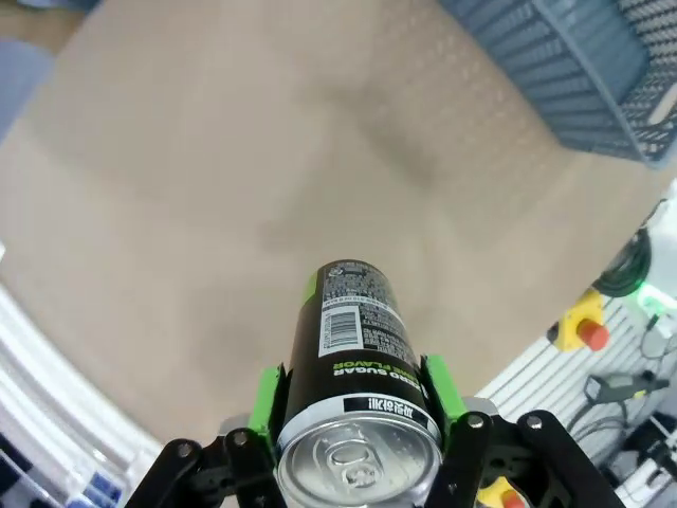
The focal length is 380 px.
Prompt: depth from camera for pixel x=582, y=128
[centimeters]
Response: 27.3cm

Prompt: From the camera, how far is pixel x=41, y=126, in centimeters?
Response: 30.1cm

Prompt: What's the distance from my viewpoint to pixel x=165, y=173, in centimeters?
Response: 32.4cm

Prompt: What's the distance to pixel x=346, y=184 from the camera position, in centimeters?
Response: 33.6cm

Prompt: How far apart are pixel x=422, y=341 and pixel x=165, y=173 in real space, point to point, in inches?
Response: 11.7in

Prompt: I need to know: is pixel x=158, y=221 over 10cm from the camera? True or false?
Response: true

